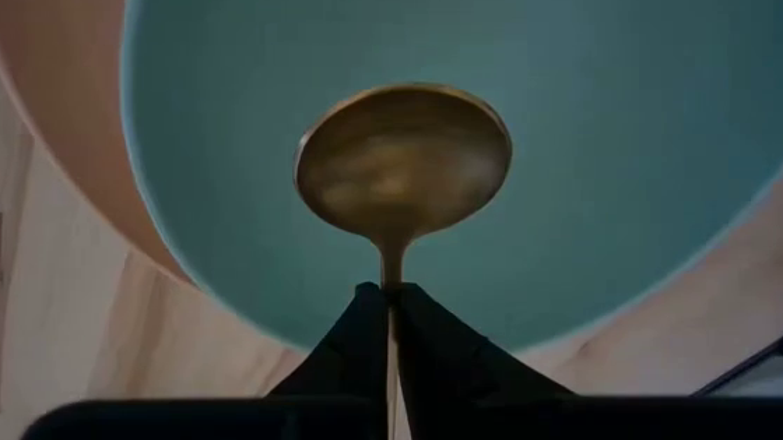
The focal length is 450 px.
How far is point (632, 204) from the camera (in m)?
0.127
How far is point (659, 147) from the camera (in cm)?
12.1
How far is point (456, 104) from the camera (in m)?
0.102
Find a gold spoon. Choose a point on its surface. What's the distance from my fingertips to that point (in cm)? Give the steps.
Where the fingertips would meet: pixel (393, 312), depth ≈ 11.0 cm
Gold spoon: pixel (406, 155), depth ≈ 10.7 cm
Ahead = object depth - fingertip depth = 10.7 - 11.0 = -0.3 cm
Right of the fingertips ≈ 0.3 cm
Down from the fingertips ≈ -3.7 cm
Distance = sqrt(ahead^2 + right^2 + down^2) = sqrt((-0.3)^2 + 0.3^2 + (-3.7)^2) = 3.7 cm
